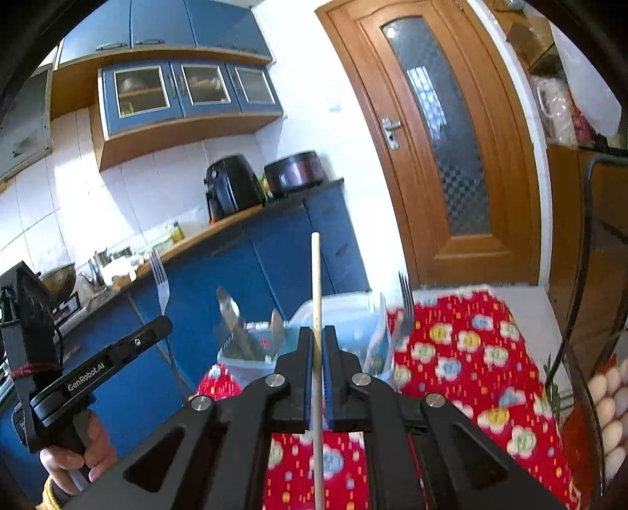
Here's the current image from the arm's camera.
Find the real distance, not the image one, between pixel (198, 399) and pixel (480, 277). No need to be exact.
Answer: 59 inches
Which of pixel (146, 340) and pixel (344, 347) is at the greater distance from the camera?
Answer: pixel (344, 347)
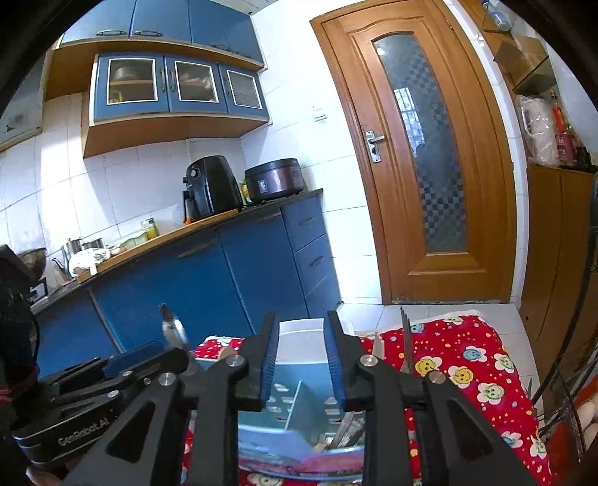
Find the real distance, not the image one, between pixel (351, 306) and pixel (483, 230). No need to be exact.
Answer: 39 inches
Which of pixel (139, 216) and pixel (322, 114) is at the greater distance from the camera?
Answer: pixel (322, 114)
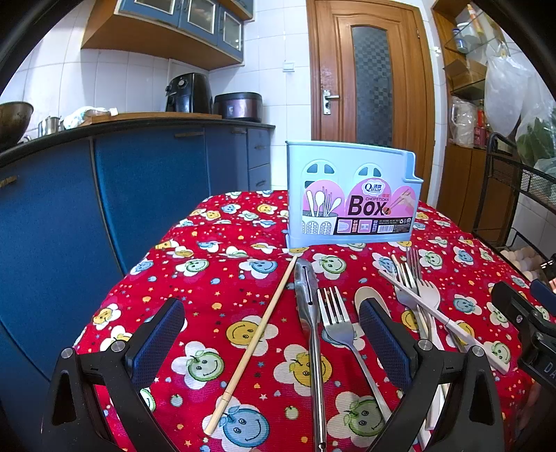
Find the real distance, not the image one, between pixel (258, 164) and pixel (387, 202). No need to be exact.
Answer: 45 inches
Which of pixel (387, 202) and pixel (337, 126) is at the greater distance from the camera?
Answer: pixel (337, 126)
